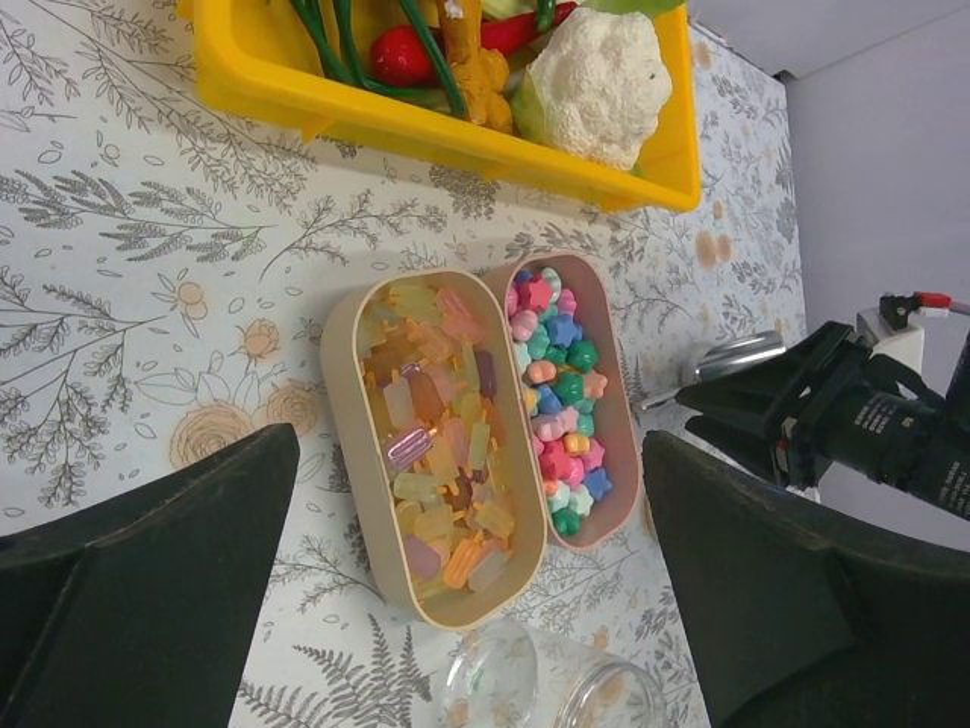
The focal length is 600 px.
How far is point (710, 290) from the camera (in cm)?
59.1
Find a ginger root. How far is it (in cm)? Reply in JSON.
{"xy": [479, 69], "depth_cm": 32.3}
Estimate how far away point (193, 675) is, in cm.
9.7
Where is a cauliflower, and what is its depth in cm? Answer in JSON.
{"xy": [591, 97], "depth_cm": 36.8}
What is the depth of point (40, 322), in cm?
23.6
